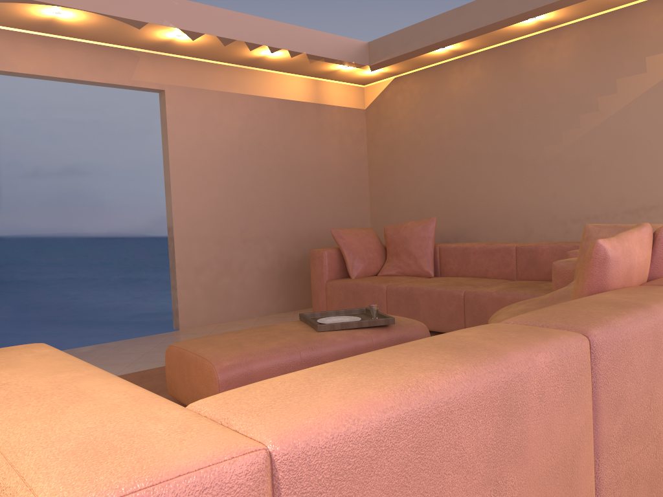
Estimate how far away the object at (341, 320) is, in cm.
311.0
